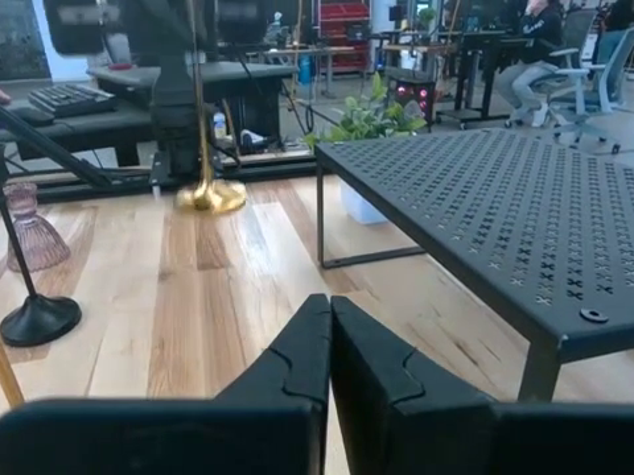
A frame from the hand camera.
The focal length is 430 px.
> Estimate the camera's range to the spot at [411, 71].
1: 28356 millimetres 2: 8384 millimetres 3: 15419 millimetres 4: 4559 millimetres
4
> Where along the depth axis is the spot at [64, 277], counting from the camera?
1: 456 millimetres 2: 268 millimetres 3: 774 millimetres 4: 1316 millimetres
1
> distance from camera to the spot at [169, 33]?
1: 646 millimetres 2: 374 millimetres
2
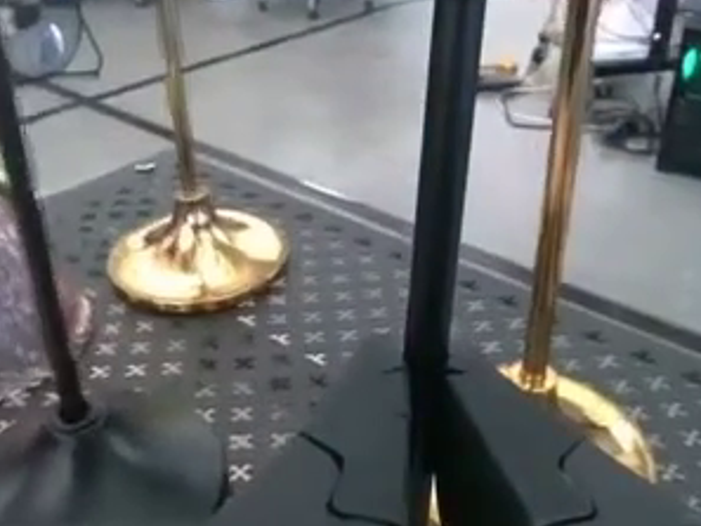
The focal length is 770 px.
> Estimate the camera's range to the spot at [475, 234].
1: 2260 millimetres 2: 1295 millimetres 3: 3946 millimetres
1
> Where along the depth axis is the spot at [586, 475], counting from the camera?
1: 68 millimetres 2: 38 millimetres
1
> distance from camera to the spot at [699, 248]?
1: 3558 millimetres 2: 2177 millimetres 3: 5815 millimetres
2
